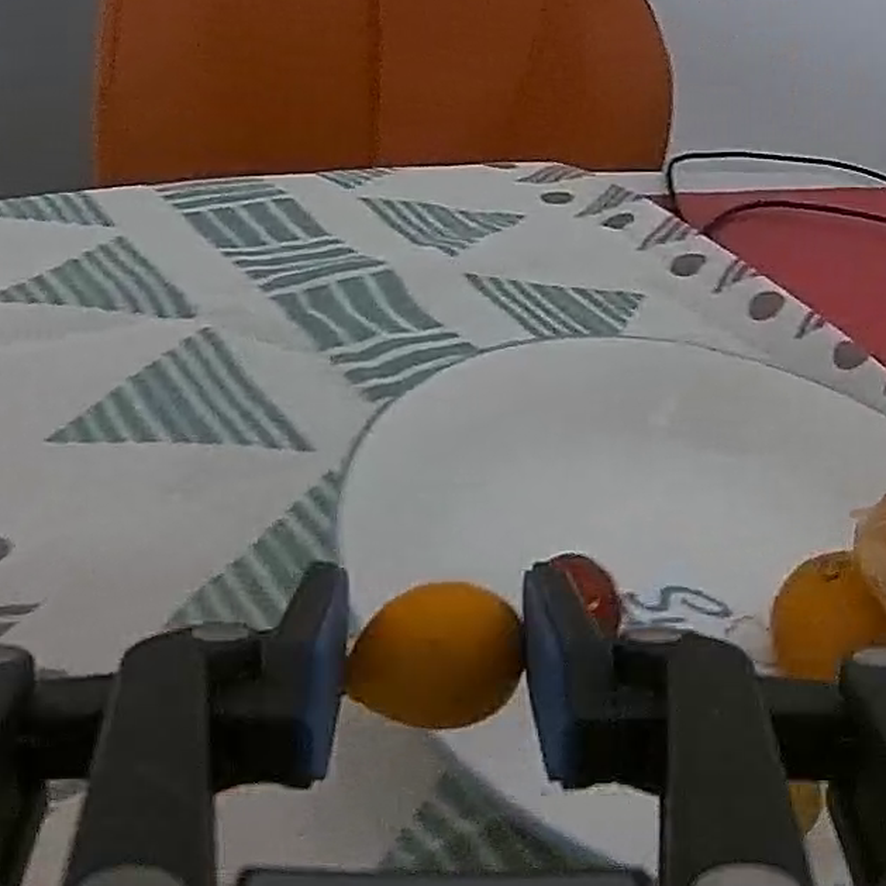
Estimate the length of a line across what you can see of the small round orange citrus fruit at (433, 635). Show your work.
Real span ≈ 2.0 cm
Opposite edges: (433, 583), (433, 730)
Span in the image = 730 - 583 = 147 px
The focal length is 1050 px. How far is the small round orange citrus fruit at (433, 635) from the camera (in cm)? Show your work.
Distance from the camera = focal length × real span / span in the image = 1050 × 2.0 / 147 = 14.3 cm
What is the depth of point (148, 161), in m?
0.623
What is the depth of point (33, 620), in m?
0.234
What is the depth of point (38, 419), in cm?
30.1
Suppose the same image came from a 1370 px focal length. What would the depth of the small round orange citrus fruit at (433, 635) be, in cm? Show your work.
Distance from the camera = focal length × real span / span in the image = 1370 × 2.0 / 147 = 18.6 cm
